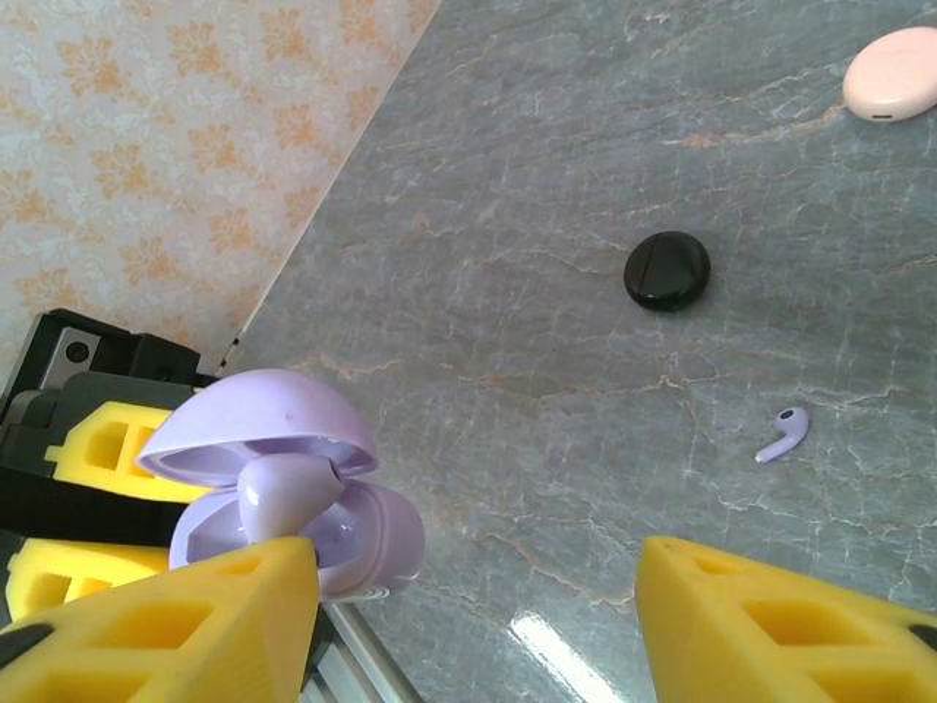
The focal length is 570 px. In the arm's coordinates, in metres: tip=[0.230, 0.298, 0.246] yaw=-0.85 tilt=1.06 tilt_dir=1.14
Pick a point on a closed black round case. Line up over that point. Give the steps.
Closed black round case: pixel (666, 273)
Going straight down, the gripper lands at: (773, 606)
Offset right in the image ≈ -0.014 m
Offset up in the image ≈ 0.175 m
Image right, in the arm's axes = (cos(yaw), sin(yaw)) = (cos(-0.85), sin(-0.85)) = (0.660, -0.751)
Image up, in the arm's axes = (-sin(yaw), cos(yaw)) = (0.751, 0.660)
Move = offset right · image right + offset up · image up = -0.014 · (0.660, -0.751) + 0.175 · (0.751, 0.660) = (0.122, 0.126) m
New position = tip + move = (0.230, 0.298) + (0.122, 0.126) = (0.352, 0.424) m
Distance to move = √(0.122² + 0.126²) = 0.175 m
Lined up already (within 0.02 m)? 0.175 ≥ 0.02, so no
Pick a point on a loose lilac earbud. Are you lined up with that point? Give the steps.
Loose lilac earbud: pixel (797, 426)
Going straight down, the gripper lands at: (773, 606)
Offset right in the image ≈ 0.029 m
Offset up in the image ≈ 0.077 m
Image right, in the arm's axes = (cos(yaw), sin(yaw)) = (cos(-0.85), sin(-0.85)) = (0.660, -0.751)
Image up, in the arm's axes = (-sin(yaw), cos(yaw)) = (0.751, 0.660)
Move = offset right · image right + offset up · image up = 0.029 · (0.660, -0.751) + 0.077 · (0.751, 0.660) = (0.077, 0.029) m
New position = tip + move = (0.230, 0.298) + (0.077, 0.029) = (0.307, 0.327) m
Distance to move = √(0.077² + 0.029²) = 0.082 m
Lined up (within 0.02 m)? 0.082 ≥ 0.02, so no
